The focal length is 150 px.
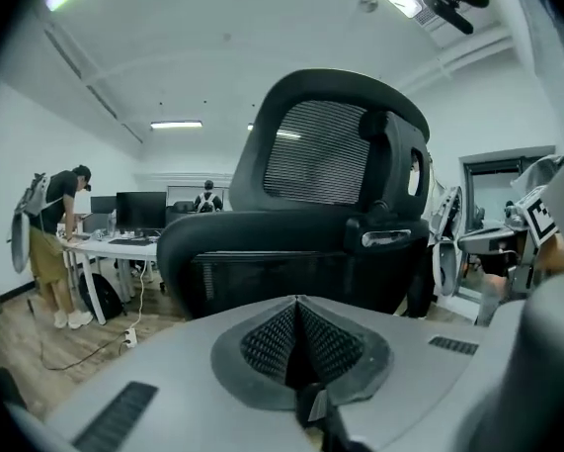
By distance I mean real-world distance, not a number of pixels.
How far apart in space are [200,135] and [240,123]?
1.258 metres

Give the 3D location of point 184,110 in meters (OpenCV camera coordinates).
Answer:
(-2.378, -2.705, 2.681)

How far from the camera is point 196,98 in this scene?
7.911 ft

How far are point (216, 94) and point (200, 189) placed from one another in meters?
2.620

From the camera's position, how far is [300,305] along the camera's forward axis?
3.91 inches

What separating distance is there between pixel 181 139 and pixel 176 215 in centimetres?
358.7

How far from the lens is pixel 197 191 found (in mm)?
4148

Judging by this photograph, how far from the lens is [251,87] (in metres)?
2.295

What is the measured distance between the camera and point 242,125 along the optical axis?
348.0 cm

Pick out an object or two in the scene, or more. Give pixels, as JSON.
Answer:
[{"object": "chair", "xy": [305, 246]}]

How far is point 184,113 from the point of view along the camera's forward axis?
109.04 inches

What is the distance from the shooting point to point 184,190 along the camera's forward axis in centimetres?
404.7

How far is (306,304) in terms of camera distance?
96mm

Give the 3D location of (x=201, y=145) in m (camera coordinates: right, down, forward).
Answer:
(-2.309, -2.252, 3.707)
